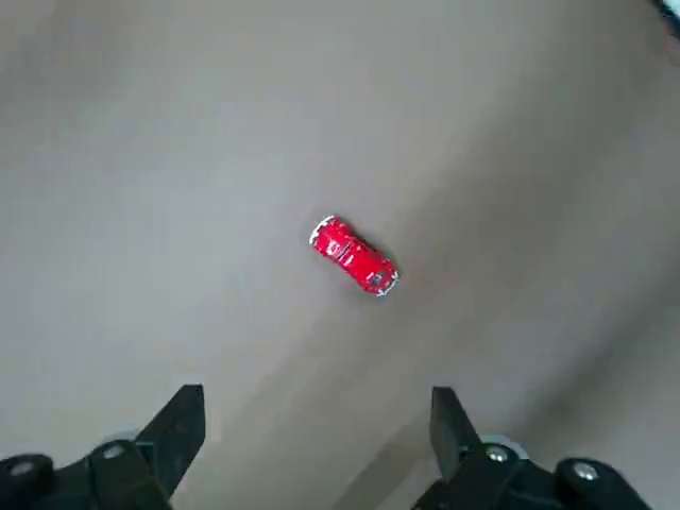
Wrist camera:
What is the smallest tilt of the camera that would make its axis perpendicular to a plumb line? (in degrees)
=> 81 degrees
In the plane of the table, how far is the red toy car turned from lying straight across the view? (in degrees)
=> 38 degrees
